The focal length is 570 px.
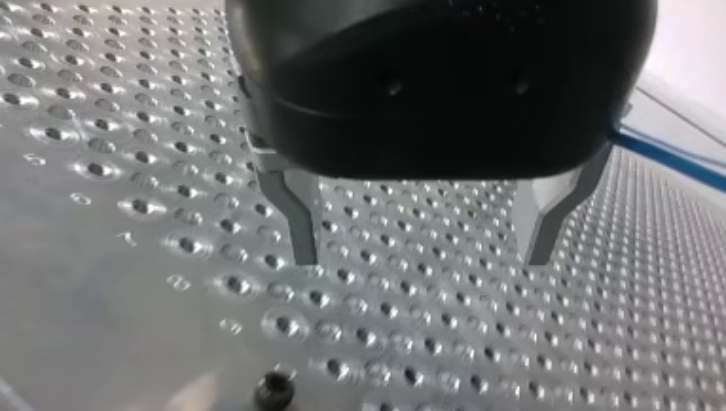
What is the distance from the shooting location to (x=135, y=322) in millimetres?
149

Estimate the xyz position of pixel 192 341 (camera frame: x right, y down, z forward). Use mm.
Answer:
(-45, 36, 153)

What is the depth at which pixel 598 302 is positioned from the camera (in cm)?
30.0

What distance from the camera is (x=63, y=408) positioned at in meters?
0.122

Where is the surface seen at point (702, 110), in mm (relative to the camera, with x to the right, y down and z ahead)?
(729, -204, 1230)

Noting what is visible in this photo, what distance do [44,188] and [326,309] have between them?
0.092 meters

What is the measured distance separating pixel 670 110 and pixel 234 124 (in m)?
1.059

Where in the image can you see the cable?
[690, 171]

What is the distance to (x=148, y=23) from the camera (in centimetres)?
30.0

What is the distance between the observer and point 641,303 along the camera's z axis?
32.8cm

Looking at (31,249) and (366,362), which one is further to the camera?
(366,362)

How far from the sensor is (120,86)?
0.780ft

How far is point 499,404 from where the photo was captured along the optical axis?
0.194 m

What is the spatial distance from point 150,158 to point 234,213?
36 mm

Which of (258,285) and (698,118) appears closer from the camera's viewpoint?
(258,285)

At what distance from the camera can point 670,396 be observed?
25.6 cm

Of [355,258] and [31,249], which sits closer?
[31,249]

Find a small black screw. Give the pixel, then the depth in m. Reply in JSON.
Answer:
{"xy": [275, 393], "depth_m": 0.146}

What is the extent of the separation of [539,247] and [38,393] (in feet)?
0.429
